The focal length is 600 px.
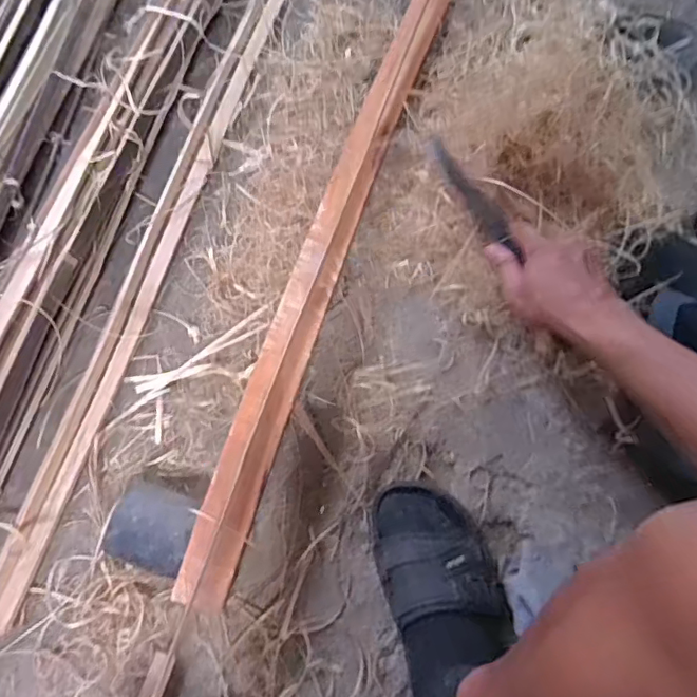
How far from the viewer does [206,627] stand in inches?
23.78

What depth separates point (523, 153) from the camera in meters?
0.71

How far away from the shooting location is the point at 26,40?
2.426 feet

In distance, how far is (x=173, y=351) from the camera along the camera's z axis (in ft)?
2.24

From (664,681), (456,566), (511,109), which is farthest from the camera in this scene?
(511,109)

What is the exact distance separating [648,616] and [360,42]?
0.79 m

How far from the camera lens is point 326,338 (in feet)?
2.28

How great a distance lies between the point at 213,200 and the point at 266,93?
170 mm

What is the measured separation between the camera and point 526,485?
0.67 metres

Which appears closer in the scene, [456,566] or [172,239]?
[456,566]

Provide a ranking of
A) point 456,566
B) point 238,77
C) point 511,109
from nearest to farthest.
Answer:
point 456,566
point 511,109
point 238,77

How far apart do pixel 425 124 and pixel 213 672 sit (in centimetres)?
65.3

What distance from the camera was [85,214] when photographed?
0.65 meters

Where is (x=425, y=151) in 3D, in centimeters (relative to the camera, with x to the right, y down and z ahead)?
(9.2, -24.3, 72.5)

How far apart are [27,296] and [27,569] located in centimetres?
28.1

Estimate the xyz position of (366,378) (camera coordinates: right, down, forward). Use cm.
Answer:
(1.8, 3.2, 66.6)

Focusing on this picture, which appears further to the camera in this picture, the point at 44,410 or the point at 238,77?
the point at 238,77

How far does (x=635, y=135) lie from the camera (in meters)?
0.76

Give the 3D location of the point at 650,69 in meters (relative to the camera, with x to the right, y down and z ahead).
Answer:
(0.384, -0.361, 0.776)

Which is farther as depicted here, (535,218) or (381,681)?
(535,218)

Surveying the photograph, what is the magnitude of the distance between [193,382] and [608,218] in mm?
520

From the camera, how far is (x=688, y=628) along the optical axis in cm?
22.5

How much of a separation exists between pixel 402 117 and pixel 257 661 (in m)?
0.63
